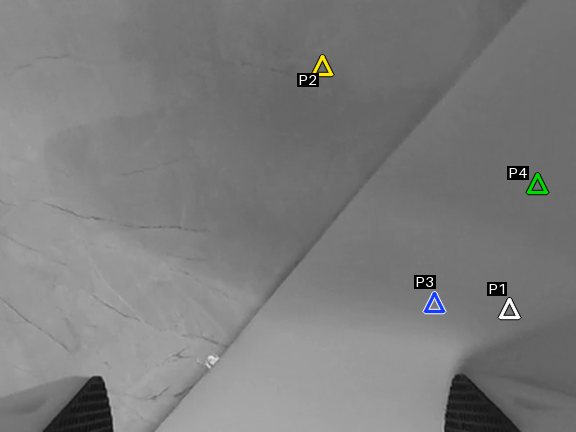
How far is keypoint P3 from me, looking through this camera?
9 centimeters.
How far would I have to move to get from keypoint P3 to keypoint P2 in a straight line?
About 4 centimeters.
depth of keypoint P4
That's 8 centimeters.
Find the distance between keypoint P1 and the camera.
Close to 8 centimeters.
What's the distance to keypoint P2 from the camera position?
It's about 8 centimeters away.
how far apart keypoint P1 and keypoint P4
About 2 centimeters apart.
